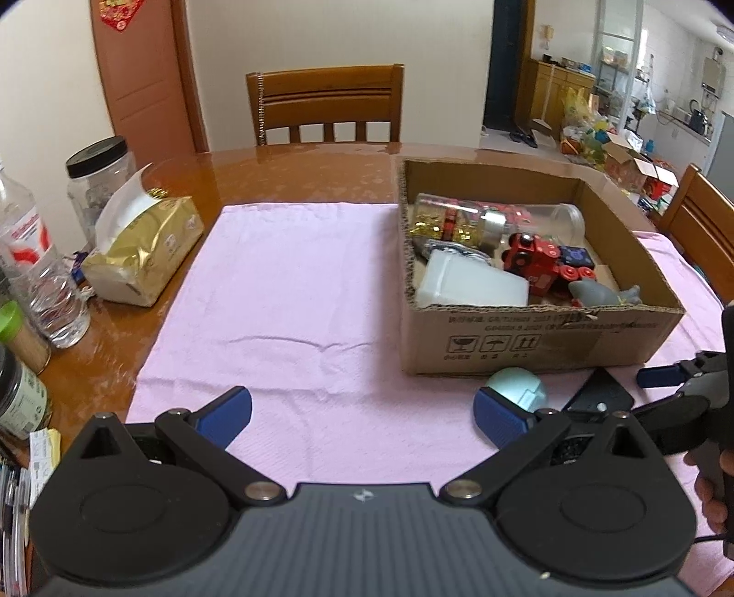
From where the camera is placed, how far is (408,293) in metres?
0.214

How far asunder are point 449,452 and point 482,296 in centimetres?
11.5

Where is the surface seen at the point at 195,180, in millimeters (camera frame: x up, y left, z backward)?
(224, 291, -517)

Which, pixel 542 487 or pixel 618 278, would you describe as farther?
pixel 618 278

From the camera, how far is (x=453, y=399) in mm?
245

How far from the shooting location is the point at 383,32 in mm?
1452

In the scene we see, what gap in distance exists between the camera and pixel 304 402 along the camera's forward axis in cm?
24.5

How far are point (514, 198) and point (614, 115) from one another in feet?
13.327

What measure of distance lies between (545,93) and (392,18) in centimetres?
232.2

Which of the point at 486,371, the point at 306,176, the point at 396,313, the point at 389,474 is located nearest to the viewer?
the point at 389,474

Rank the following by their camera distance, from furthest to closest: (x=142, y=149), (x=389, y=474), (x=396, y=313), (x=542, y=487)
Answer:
(x=142, y=149)
(x=396, y=313)
(x=389, y=474)
(x=542, y=487)

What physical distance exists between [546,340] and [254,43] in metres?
2.144

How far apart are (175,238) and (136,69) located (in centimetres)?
166.7

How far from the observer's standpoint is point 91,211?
32.0cm

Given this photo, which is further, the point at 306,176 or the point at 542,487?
the point at 306,176

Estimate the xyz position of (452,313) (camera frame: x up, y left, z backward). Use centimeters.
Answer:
(-0.3, -5.5, -20.5)

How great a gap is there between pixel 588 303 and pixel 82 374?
0.477m

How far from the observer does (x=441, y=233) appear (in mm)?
327

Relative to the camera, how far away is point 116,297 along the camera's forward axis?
1.016 ft

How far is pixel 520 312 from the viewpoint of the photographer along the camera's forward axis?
0.202 meters

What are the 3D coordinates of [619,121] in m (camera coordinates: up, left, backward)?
(2.083, -2.865, -2.565)

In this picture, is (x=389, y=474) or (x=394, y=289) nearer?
(x=389, y=474)

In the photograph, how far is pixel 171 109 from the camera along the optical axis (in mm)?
1513
